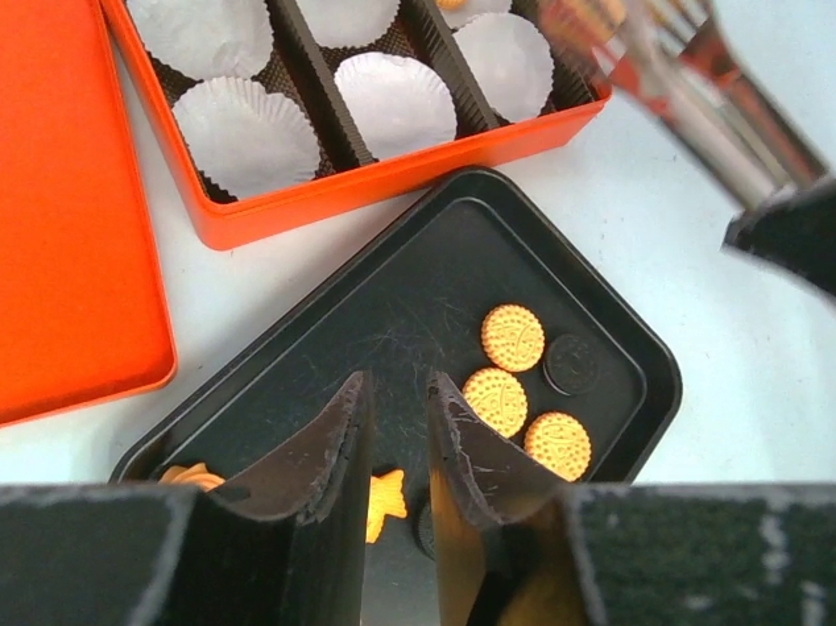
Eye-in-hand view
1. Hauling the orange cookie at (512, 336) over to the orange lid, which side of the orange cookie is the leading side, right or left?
left
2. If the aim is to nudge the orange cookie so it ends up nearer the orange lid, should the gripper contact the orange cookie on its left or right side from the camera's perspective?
right
